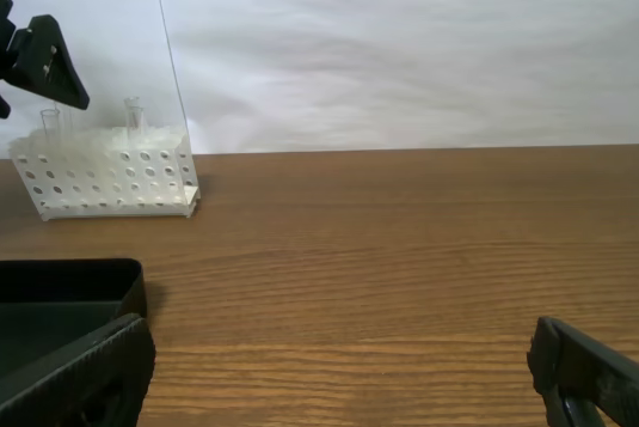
How far would my fingertips travel in a straight line to get to the translucent white rack at (98, 172)? A rough figure will do. Tell me briefly. Answer: approx 45 centimeters
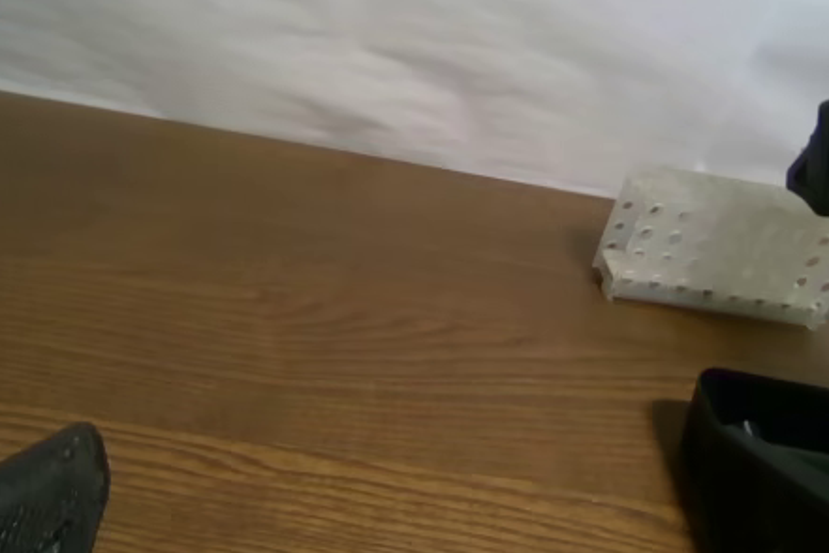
How far would my fingertips travel in a straight line to get to the white perforated rack at (719, 245)? A rough figure will do. Tell me briefly. Answer: approx 44 centimeters
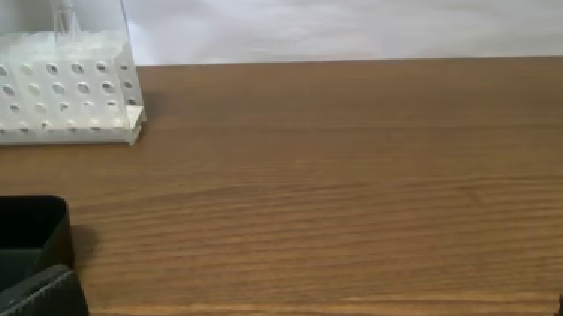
How far would my fingertips travel in a straight line to get to the translucent white rack at (17, 89)? A rough figure will do. Tell me briefly. Answer: approx 45 centimeters
